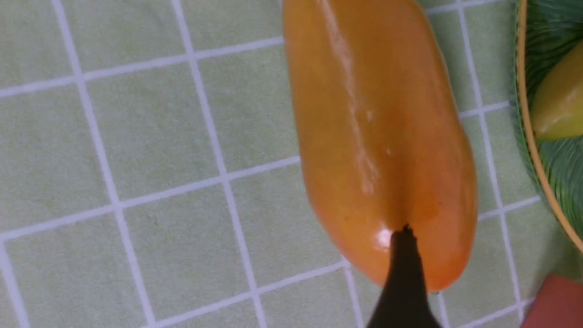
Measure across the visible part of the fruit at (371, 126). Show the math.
True size: about 5.3 cm
Opposite edges: (298, 137), (457, 115)
Apparent size = sqrt((457 - 298)^2 + (137 - 115)^2) = 161 px
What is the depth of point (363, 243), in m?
0.142
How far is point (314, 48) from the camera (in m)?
0.141
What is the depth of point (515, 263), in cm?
22.2
